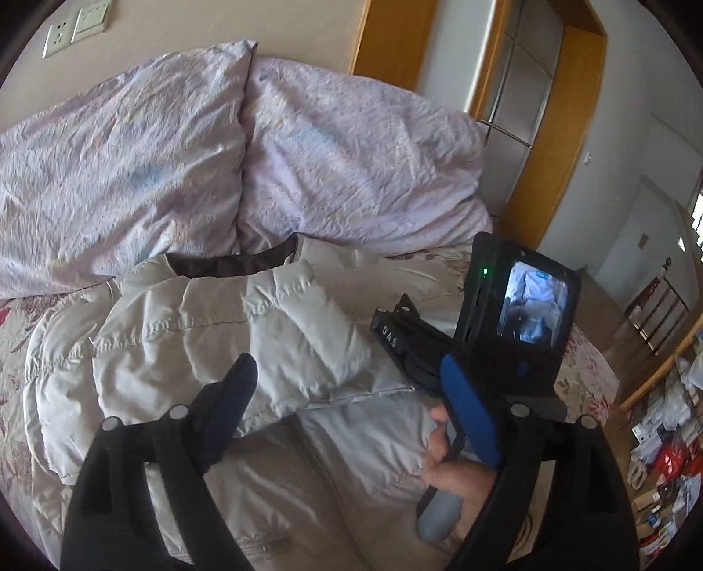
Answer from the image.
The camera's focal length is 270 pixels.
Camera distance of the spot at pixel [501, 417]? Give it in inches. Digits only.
2.7
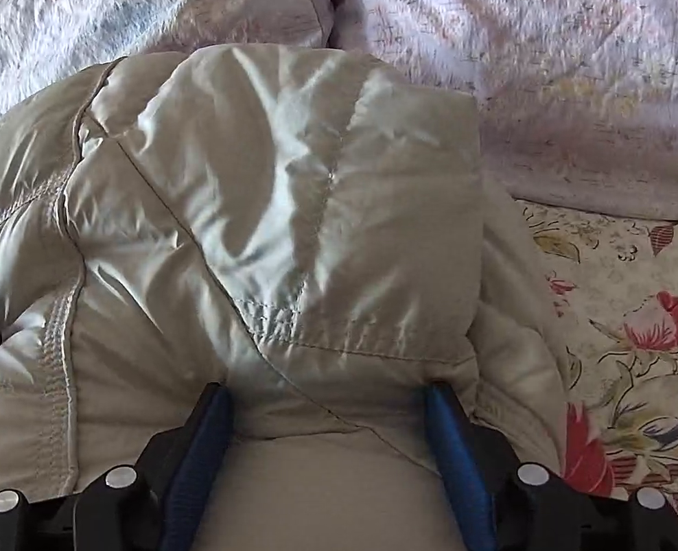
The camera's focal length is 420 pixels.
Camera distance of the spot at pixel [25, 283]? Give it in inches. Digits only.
4.9
